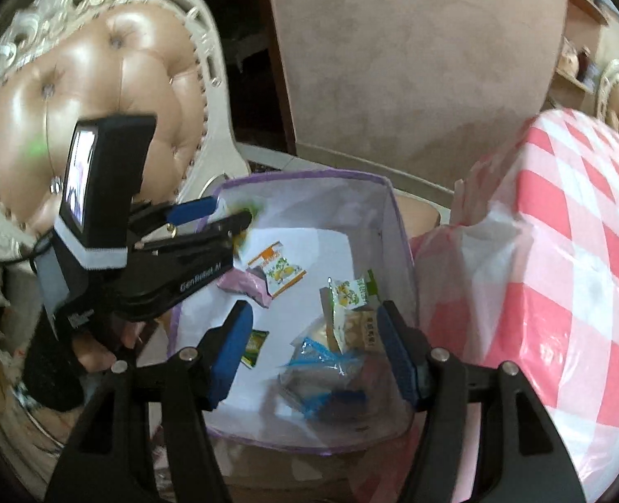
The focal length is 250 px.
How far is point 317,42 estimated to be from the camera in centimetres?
66.4

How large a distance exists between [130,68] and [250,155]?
107.0 cm

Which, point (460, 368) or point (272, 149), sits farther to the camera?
point (272, 149)

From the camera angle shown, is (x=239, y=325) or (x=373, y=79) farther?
(x=373, y=79)

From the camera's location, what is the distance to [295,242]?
14.35 inches

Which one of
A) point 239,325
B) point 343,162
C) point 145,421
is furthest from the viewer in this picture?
point 343,162

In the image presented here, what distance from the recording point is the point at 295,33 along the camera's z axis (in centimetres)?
65.7

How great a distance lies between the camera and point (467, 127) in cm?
65.9

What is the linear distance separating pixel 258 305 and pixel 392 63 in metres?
0.805

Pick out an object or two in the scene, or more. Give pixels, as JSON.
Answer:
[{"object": "clear blue-edged packet", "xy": [322, 377]}]

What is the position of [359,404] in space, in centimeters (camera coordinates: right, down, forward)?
(5.6, 17.7, 24.8)

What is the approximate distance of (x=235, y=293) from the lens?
340 mm

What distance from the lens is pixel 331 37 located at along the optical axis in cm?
62.6

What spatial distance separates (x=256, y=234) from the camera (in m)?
0.371

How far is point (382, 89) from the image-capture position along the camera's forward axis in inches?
28.35

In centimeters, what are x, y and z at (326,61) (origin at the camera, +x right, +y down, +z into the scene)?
(5.8, -68.1, 71.9)

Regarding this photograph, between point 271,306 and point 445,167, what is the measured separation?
2.840 feet

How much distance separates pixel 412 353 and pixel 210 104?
0.509m
